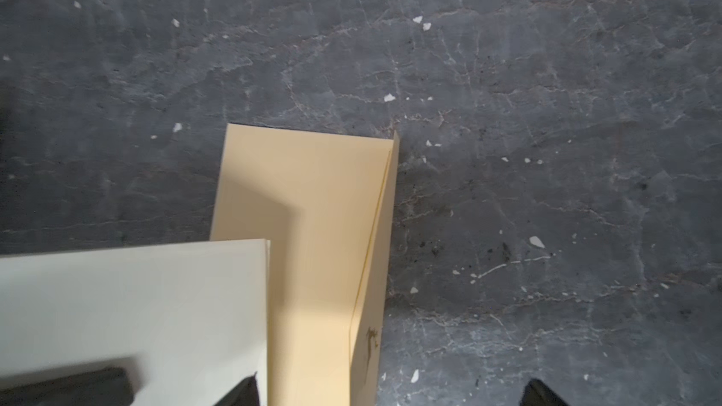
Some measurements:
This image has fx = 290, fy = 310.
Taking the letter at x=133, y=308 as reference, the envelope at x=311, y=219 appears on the right side in the photo.
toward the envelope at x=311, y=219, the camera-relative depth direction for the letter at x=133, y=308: farther
